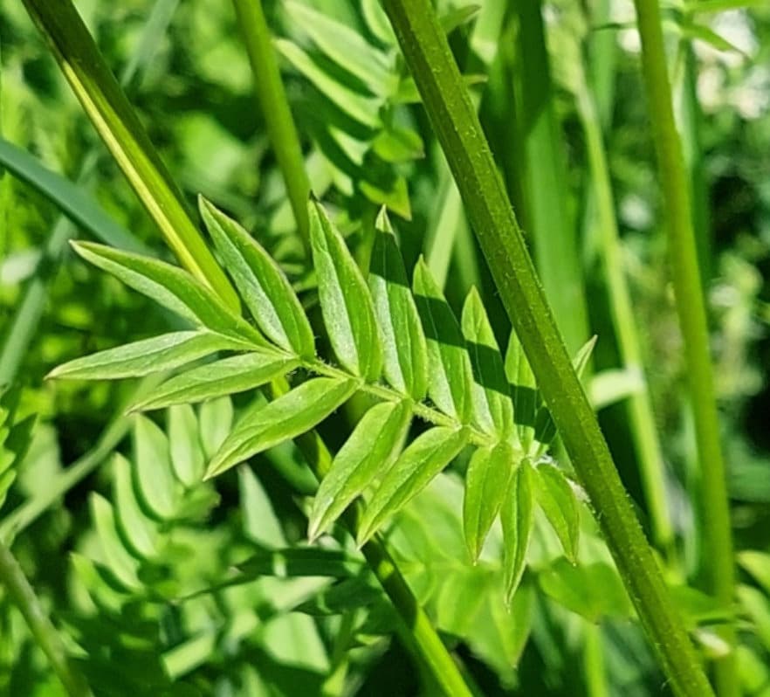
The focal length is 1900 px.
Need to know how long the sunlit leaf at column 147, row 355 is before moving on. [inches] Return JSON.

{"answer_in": 1.2}

